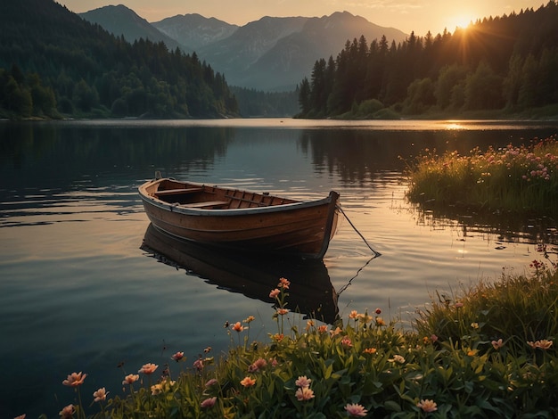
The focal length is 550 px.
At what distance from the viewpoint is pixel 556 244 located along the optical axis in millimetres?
14617

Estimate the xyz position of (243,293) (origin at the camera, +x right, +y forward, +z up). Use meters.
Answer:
(-0.74, 11.64, -1.78)

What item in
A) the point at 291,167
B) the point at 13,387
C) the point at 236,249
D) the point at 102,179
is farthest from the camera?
the point at 291,167

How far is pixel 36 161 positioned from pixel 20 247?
28375 millimetres

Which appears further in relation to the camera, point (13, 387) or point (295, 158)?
point (295, 158)

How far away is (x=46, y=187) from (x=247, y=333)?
23.2 m

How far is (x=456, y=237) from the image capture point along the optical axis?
633 inches

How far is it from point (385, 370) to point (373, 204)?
18271 millimetres

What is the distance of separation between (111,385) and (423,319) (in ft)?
14.4

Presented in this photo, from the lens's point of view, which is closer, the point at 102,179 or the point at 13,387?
the point at 13,387

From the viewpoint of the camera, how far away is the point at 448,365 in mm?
5562

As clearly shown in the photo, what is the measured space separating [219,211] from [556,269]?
806 centimetres

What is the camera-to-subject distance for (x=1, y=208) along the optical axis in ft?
74.0

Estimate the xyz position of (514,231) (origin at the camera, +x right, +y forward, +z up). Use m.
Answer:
(7.08, 16.53, -0.66)

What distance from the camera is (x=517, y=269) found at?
12.4 meters

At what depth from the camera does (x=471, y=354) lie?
17.7 feet

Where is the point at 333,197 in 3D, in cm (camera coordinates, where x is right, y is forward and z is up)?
(127, 1274, 28)

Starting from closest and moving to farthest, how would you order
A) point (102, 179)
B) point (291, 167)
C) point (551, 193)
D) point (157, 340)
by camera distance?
1. point (157, 340)
2. point (551, 193)
3. point (102, 179)
4. point (291, 167)

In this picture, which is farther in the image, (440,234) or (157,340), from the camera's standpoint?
(440,234)

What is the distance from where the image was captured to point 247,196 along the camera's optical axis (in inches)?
693

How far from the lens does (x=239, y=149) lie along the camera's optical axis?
59.2m

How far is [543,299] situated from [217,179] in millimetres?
28597

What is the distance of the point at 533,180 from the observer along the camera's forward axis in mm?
19500
